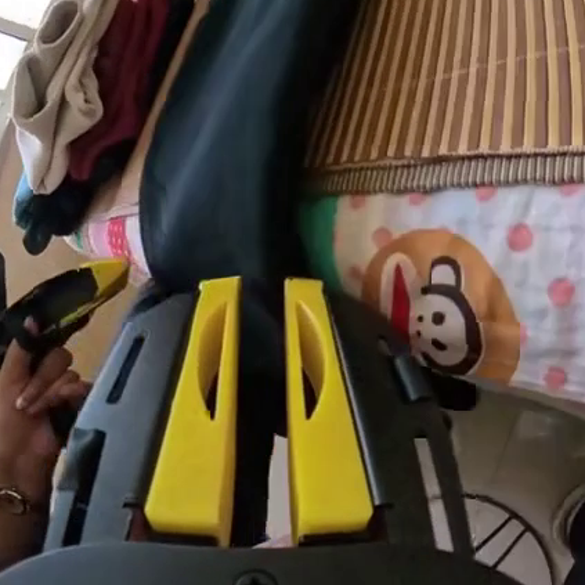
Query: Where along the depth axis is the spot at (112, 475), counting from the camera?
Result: About 62 mm.
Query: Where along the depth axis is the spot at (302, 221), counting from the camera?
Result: About 165 mm.
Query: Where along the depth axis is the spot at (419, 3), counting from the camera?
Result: About 134 mm.
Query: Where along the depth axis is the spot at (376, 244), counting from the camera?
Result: About 133 mm.
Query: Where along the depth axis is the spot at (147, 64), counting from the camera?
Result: About 412 mm.
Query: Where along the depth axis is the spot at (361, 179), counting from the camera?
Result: About 139 mm.
